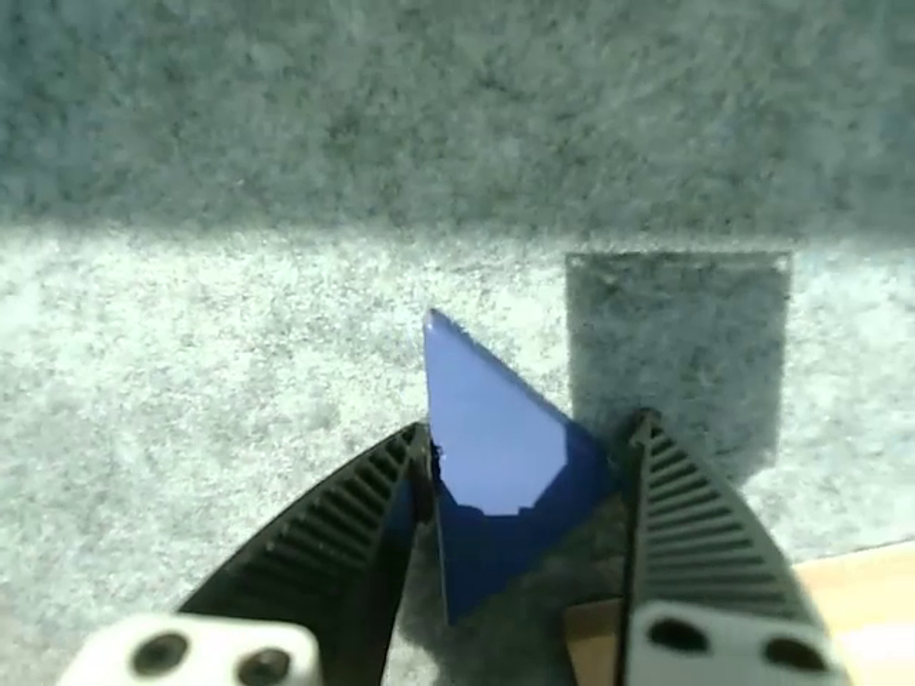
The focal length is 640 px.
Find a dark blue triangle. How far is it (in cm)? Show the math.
Position in the image: (493, 445)
Endpoints: (431, 466), (608, 452)
Span in the image = sqrt((608 - 431)^2 + (466 - 452)^2) = 178 px
True span: about 3.2 cm
Depth = focal length * true span / span in the image = 640 * 3.2 / 178 = 11.5 cm
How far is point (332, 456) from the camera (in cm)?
12.0
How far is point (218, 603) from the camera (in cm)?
8.3
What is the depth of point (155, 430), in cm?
11.8
